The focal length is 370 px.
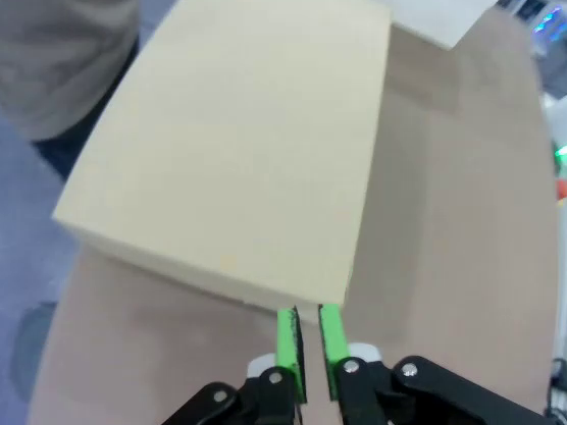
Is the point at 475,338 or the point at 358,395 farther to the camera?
the point at 475,338

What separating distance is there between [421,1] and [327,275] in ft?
1.508

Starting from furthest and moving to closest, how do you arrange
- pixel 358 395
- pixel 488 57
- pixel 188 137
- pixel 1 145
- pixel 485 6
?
pixel 1 145 → pixel 488 57 → pixel 485 6 → pixel 188 137 → pixel 358 395

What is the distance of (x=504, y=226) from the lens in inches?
17.17

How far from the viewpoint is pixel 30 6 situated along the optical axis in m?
0.310

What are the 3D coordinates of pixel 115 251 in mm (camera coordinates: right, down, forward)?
(-137, 32, 280)

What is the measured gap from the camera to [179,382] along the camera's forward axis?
31.5 cm

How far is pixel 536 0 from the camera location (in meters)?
1.777

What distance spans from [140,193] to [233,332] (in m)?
0.167

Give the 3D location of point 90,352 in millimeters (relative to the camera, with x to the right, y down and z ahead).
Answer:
(-188, 135, 308)

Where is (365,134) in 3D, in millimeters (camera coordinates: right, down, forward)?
(68, -65, 298)

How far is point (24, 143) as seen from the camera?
4.201ft

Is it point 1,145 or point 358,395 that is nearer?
point 358,395

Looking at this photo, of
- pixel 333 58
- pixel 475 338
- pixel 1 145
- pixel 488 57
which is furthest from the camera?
pixel 1 145

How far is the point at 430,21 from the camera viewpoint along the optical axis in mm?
500

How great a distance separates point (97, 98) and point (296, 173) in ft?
1.398

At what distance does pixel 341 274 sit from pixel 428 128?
308 millimetres

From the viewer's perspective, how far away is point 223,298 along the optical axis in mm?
349

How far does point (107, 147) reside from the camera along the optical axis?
9.99 inches

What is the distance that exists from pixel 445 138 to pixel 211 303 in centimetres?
36.6

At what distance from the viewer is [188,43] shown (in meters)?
0.300

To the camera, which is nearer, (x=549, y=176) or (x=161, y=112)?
(x=161, y=112)

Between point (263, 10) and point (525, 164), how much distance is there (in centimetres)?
44.1
